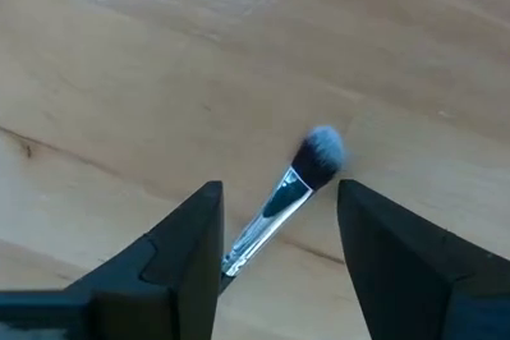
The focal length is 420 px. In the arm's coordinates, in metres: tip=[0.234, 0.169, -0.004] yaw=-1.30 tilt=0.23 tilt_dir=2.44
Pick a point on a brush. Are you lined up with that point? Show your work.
Brush: pixel (318, 160)
Spot straight below the gripper: (291, 187)
Offset right in the image ~ 0.007 m
Offset up in the image ~ 0.010 m
Image right, in the arm's axes = (cos(yaw), sin(yaw)) = (cos(-1.30), sin(-1.30)) = (0.267, -0.964)
Image up, in the arm's axes = (-sin(yaw), cos(yaw)) = (0.964, 0.267)
Move = offset right * image right + offset up * image up = 0.007 * (0.267, -0.964) + 0.010 * (0.964, 0.267) = (0.012, -0.004) m
Target = tip + move = (0.234, 0.169) + (0.012, -0.004) = (0.246, 0.165) m
Distance to move = sqrt(0.012**2 + (-0.004)**2) = 0.013 m
Lined up (within 0.02 m)? 0.013 < 0.02, so yes
